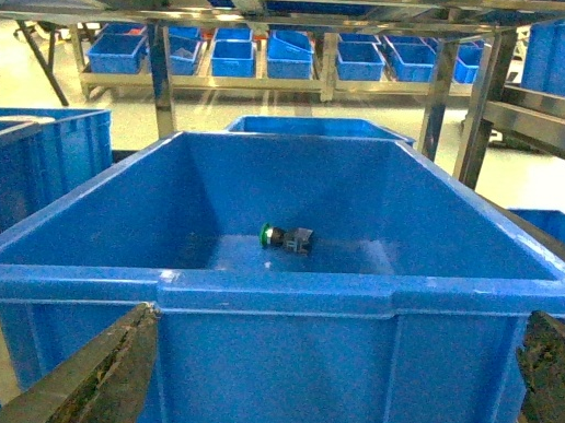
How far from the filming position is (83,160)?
0.925 metres

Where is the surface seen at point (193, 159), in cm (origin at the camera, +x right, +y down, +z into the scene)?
(-13.6, -8.0, 68.5)

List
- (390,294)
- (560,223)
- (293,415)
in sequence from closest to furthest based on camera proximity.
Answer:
(390,294), (293,415), (560,223)

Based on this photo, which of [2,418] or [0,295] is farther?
[0,295]

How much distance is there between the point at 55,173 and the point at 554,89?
102.8 centimetres

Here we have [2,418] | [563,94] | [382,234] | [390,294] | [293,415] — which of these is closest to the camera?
[2,418]

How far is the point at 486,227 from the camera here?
33.6 cm

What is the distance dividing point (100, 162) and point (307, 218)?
54.8 cm

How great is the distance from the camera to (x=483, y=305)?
22.3 cm

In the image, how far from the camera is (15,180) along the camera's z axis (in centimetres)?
64.3

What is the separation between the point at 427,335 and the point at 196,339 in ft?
0.416

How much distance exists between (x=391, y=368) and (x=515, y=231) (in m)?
0.145

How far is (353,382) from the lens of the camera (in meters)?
0.250

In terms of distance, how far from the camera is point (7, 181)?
0.622 metres

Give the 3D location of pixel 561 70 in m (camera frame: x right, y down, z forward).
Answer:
(0.600, -0.305, 0.935)

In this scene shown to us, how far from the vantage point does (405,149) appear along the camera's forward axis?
2.001ft

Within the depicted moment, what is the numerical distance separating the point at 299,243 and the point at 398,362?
410mm

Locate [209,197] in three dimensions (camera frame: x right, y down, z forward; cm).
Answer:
(-11.4, -2.2, 70.2)

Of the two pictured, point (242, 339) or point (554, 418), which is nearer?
point (554, 418)

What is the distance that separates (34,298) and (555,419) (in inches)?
9.11

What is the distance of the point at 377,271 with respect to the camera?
622 mm

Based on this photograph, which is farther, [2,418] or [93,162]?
[93,162]

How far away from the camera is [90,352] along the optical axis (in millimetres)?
82
